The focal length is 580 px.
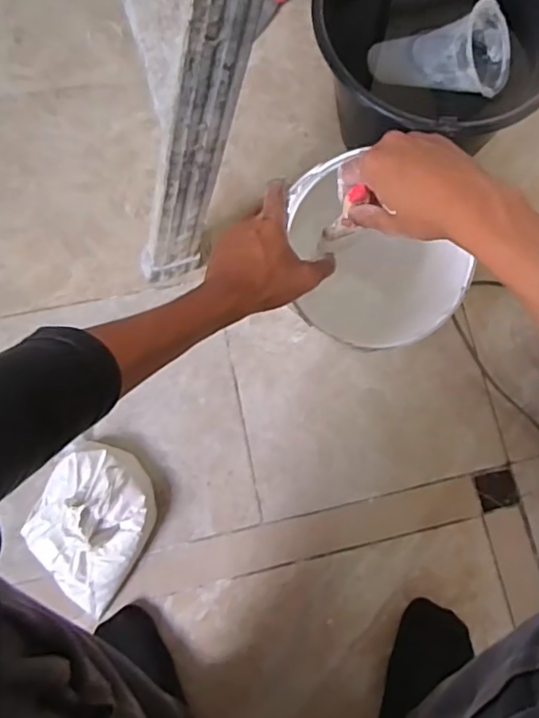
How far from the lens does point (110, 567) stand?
2.080ft

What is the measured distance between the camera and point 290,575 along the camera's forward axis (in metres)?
0.65

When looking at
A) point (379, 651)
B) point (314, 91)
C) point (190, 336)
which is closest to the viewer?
point (190, 336)

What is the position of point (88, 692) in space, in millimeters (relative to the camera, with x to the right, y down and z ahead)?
(-91, 173, 319)

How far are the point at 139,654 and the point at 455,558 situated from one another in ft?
1.13

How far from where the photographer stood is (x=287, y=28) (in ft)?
2.65

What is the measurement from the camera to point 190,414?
67.7 centimetres

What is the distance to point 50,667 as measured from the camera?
28.9cm

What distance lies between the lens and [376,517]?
2.142ft

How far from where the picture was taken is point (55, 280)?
711 millimetres

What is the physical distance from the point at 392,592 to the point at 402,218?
0.42 meters

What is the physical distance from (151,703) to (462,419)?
0.42 meters

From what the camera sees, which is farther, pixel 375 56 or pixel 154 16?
pixel 375 56

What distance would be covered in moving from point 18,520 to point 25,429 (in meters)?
0.37

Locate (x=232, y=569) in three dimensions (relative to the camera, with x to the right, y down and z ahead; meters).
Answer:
(-0.037, 0.227, 0.644)

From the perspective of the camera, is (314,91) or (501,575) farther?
(314,91)

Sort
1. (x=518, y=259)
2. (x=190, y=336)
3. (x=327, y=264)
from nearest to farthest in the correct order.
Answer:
(x=518, y=259) → (x=190, y=336) → (x=327, y=264)

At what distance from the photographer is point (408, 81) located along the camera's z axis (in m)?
0.63

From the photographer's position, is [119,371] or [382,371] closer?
[119,371]

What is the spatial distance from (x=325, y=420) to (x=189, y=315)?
297mm

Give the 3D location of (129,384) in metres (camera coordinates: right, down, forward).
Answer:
(-0.091, 0.017, 0.402)

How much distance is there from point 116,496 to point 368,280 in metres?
0.37

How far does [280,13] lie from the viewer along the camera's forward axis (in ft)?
2.65
